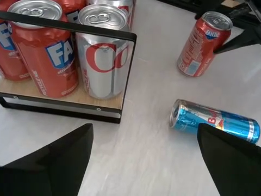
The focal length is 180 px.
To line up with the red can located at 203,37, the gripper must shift right.
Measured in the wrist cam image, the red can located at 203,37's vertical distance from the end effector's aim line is 5.4cm up.
